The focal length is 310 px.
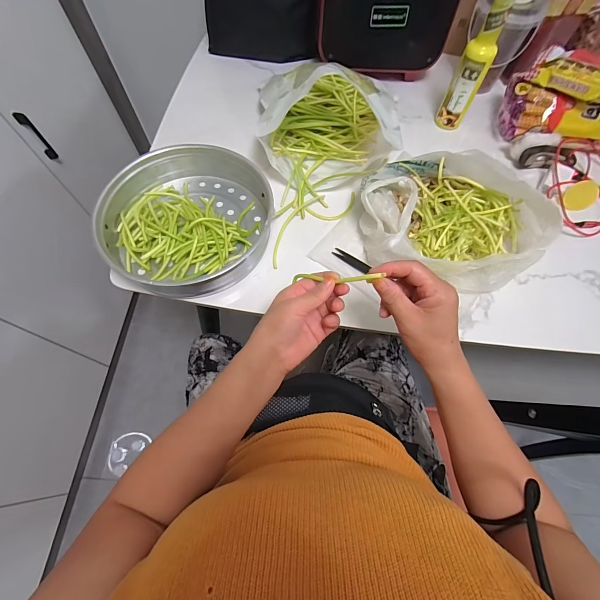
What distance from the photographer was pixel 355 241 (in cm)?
52.5

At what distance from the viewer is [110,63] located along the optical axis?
3.170ft

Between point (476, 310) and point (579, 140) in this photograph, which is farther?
point (579, 140)

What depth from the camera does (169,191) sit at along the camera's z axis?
0.549 metres

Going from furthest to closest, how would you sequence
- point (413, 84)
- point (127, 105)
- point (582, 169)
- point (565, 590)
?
point (127, 105), point (413, 84), point (582, 169), point (565, 590)

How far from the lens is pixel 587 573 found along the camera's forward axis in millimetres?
225

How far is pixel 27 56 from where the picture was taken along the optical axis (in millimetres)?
709

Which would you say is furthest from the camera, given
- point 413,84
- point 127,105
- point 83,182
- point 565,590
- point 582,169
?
point 127,105

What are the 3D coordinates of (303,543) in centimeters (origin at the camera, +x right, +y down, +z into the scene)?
(0.2, 16.2, 21.0)

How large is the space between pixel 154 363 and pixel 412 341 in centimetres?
109.9

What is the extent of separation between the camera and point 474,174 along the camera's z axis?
1.596ft

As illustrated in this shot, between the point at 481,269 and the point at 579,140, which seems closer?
the point at 481,269

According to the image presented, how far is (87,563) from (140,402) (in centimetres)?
98.4

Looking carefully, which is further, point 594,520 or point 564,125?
point 594,520

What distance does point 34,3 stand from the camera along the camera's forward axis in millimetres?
722

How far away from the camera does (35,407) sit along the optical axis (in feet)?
2.662

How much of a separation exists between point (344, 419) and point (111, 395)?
1.055 meters

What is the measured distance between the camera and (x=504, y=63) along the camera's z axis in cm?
65.9

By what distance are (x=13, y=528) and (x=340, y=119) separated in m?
1.160

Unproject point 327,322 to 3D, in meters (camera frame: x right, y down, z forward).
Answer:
(0.030, 0.025, 0.350)

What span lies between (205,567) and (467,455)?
0.259m

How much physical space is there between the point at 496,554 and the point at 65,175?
1093 mm

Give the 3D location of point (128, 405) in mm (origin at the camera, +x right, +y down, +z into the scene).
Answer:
(-604, 372, 1110)
